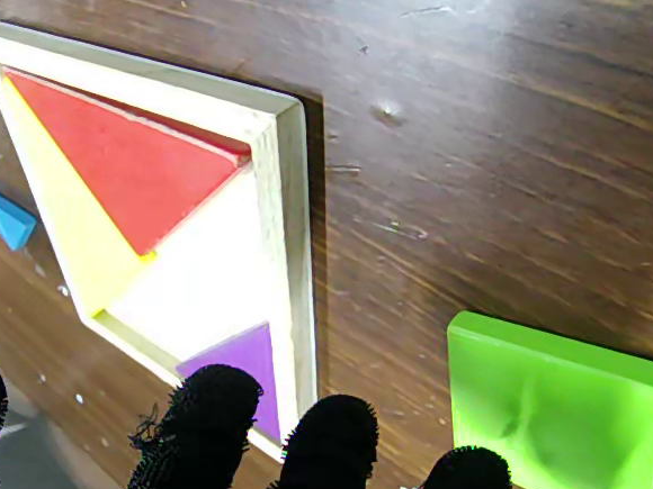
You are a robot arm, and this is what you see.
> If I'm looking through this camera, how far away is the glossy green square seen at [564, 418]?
6.0 inches
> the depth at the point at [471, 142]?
5.4 inches
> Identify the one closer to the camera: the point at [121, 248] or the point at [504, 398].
the point at [504, 398]
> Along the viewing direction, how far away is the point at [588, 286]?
5.5 inches
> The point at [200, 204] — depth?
7.8 inches
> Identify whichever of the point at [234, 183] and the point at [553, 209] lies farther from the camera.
the point at [234, 183]
